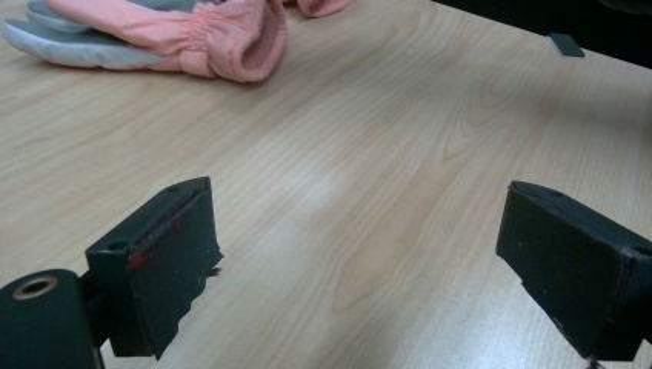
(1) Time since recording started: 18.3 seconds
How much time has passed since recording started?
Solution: 18.3 seconds have passed since recording started.
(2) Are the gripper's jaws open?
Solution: Yes, they are apart.
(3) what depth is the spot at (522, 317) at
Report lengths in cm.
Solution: 15.8
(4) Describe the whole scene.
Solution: A light wood-grain surface fills most of the view, with pink and grey gloves at the upper left. Two dark gripper jaws reach in from the left and right sides. A black object is partly visible at the upper right.
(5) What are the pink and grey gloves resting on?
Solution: The gloves are resting on a light wood-grain surface.
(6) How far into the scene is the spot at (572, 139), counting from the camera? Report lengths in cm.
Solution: 24.5
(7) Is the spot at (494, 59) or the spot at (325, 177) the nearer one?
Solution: spot at (325, 177)
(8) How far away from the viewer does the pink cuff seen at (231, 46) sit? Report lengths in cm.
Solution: 23.5
